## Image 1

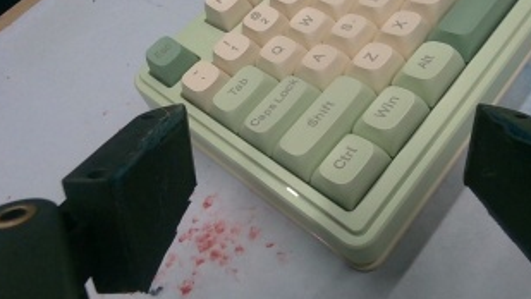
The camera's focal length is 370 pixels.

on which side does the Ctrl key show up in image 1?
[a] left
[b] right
b
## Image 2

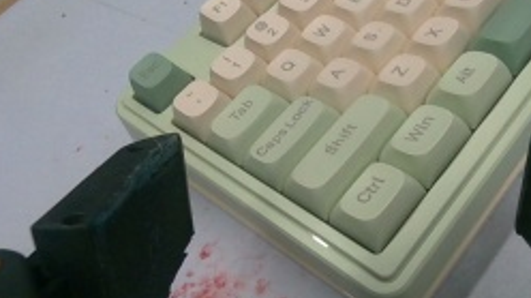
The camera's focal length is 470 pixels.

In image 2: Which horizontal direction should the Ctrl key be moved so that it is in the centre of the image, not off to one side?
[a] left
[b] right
a
